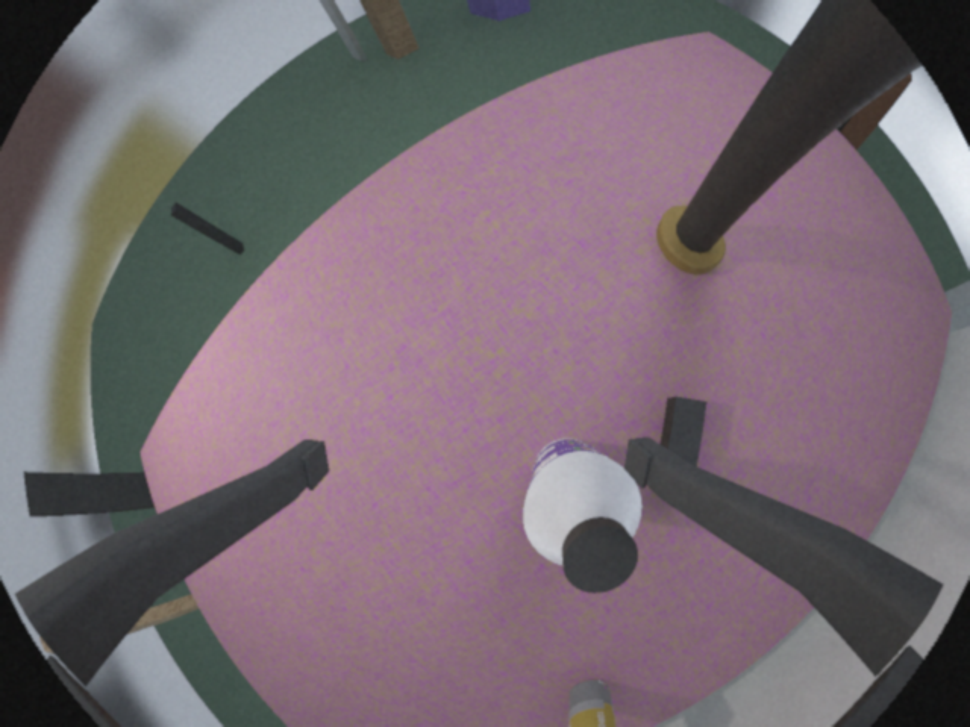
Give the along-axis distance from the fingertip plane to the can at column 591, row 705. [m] 0.048
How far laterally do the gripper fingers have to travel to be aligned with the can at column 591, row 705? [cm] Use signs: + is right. 12.5
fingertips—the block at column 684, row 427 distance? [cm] 26.5
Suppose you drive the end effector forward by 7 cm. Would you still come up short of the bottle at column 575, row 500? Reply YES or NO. NO
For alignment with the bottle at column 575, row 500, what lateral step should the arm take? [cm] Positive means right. 4.6
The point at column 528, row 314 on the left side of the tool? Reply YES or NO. NO
